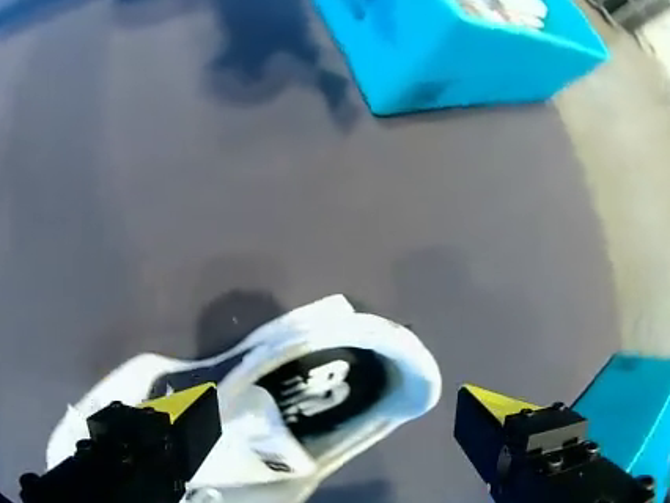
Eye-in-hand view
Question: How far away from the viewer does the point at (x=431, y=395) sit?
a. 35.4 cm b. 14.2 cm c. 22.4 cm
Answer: b. 14.2 cm

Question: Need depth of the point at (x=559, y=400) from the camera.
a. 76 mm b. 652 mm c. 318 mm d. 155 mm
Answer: c. 318 mm

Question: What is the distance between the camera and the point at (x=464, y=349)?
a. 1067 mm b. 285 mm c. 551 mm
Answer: b. 285 mm

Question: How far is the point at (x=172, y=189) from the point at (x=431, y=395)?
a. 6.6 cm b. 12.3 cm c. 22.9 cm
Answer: c. 22.9 cm

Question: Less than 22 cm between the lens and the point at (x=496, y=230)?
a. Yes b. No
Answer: b. No

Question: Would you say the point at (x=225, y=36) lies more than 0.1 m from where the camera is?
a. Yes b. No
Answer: a. Yes

